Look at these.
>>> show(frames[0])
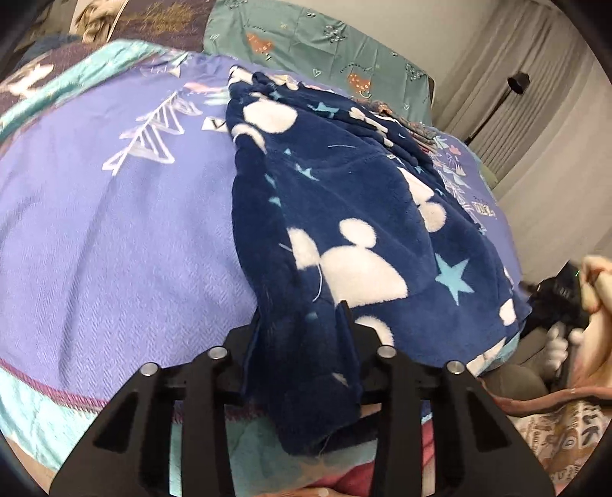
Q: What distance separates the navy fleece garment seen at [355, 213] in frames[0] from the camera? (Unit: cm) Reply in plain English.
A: The navy fleece garment seen at [355, 213] in frames[0] sits 18.1 cm from the camera.
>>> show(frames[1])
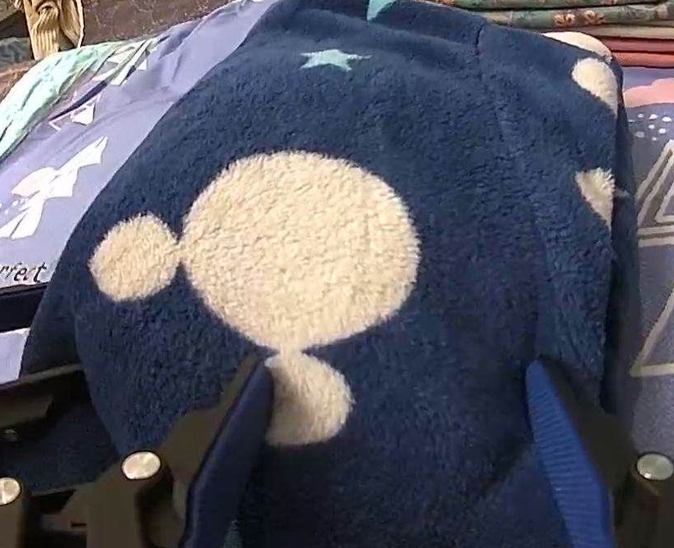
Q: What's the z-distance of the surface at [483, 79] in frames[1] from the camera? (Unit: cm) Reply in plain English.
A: The distance between the lens and the surface at [483, 79] in frames[1] is 16.4 cm.
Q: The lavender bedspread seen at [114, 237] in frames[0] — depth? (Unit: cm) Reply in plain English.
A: The estimated depth of the lavender bedspread seen at [114, 237] in frames[0] from the camera is 11.2 cm.
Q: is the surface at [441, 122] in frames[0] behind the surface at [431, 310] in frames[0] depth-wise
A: yes
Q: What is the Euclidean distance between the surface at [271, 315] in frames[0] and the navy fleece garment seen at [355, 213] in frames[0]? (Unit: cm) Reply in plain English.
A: The estimated distance from the navy fleece garment seen at [355, 213] in frames[0] to the surface at [271, 315] in frames[0] is 11.1 cm.
